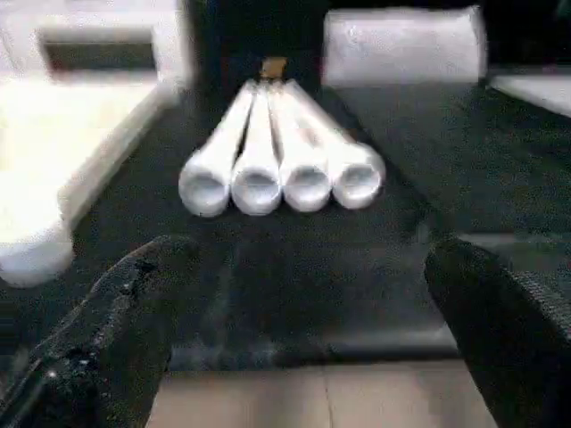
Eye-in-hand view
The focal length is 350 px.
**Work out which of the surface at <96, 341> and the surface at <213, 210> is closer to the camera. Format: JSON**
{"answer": "surface at <96, 341>"}

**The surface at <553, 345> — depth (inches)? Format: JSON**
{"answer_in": 2.6}

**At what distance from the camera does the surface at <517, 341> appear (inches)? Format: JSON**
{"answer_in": 2.9}

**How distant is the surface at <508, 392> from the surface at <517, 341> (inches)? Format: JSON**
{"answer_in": 0.5}

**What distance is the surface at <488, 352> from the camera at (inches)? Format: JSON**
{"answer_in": 3.2}

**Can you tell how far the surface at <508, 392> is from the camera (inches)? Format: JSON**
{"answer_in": 3.0}

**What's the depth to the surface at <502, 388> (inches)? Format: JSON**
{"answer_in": 3.1}

